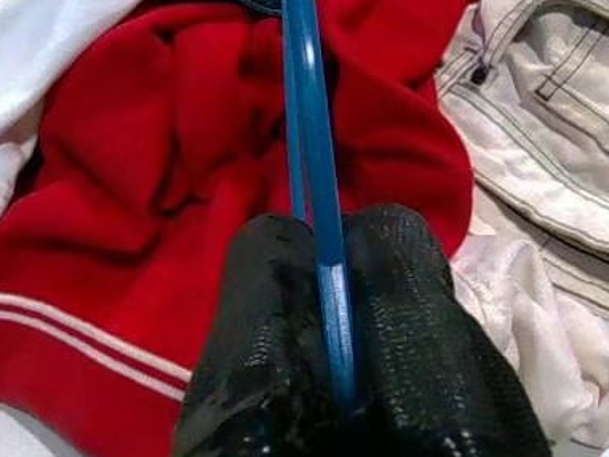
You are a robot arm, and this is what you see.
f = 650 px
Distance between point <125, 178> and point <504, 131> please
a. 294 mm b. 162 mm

b

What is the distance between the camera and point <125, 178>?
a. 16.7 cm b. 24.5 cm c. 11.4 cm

b

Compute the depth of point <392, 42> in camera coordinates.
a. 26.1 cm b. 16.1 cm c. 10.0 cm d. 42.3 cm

a

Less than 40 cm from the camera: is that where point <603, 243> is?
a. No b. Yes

b

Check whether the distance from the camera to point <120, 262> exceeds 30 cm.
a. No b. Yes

a

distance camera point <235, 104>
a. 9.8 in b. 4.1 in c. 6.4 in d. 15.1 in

a

